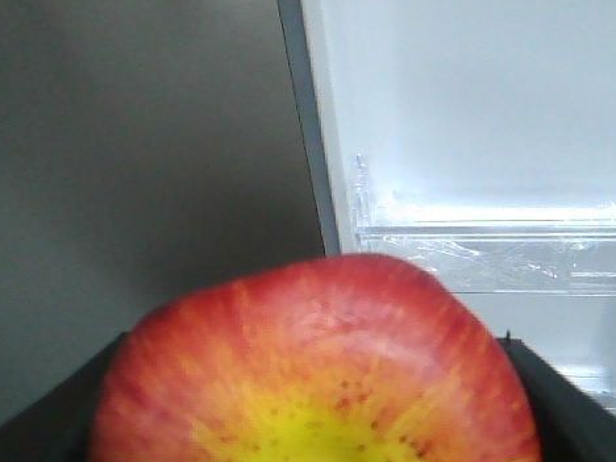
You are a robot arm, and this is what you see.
Input: i need the depth for the surface at (129, 196)
[inches] Answer in a sentence.
Output: Measured from the camera, the surface at (129, 196) is 67.2 inches away.
Input: Check: the surface at (175, 208) nearer than 100 inches to camera?
Output: Yes
Input: Depth of the apple near (313, 412) from the viewer? [inches] Answer in a sentence.
Output: From the lens, the apple near (313, 412) is about 3.4 inches away.
Input: which one closer to camera, the surface at (223, 420) or the surface at (55, 94)? Answer in a sentence.
Output: Comparing the surface at (223, 420) and the surface at (55, 94), the smaller distance from the camera belongs to the surface at (223, 420).
Input: The surface at (510, 29) is less than 6.8 inches from camera, true?
Output: No
Input: If you measured from the camera, would the surface at (546, 238) or the surface at (233, 198) be closer? Answer in a sentence.
Output: Of the surface at (546, 238) and the surface at (233, 198), the shallower in depth is the surface at (546, 238).
Input: I want to know how far the apple near (313, 412) is from the surface at (55, 94). [inches] Answer in a sentence.
Output: The apple near (313, 412) and the surface at (55, 94) sit about 80.7 inches from each other.
